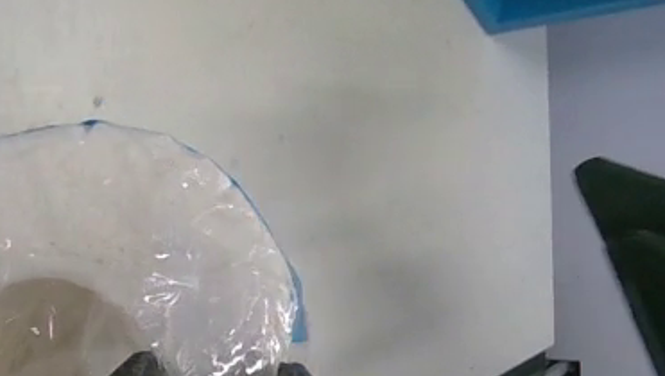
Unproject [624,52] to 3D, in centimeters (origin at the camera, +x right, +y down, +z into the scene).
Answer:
(28.7, -13.1, 82.7)

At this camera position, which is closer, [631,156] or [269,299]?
[269,299]

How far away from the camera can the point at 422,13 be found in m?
0.598

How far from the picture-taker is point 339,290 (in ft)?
1.615

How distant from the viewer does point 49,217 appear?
13.9 cm

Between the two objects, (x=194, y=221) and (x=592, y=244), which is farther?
(x=592, y=244)

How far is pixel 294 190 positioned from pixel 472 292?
256mm

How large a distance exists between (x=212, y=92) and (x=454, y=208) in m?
0.287

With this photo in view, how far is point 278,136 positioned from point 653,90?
1.651 ft

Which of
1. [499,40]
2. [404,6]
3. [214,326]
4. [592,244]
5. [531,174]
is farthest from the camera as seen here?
[592,244]

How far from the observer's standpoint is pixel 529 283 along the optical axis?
765 millimetres

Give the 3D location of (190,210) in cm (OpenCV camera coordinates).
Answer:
(-2.7, 0.4, 14.6)

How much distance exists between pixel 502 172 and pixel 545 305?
17.1cm

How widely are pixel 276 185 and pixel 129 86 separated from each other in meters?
0.116

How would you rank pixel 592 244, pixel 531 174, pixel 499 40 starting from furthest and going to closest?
1. pixel 592 244
2. pixel 531 174
3. pixel 499 40

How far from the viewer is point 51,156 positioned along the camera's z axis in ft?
0.463

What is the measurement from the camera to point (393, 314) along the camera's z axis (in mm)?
546

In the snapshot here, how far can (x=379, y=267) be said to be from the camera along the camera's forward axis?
533mm

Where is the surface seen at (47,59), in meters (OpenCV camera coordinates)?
(-0.118, -0.053, 0.319)

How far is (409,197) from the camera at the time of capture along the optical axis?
1.874 ft

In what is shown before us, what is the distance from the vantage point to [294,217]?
457 millimetres

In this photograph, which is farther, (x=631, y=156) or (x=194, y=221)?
(x=631, y=156)

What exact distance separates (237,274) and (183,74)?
25.8cm
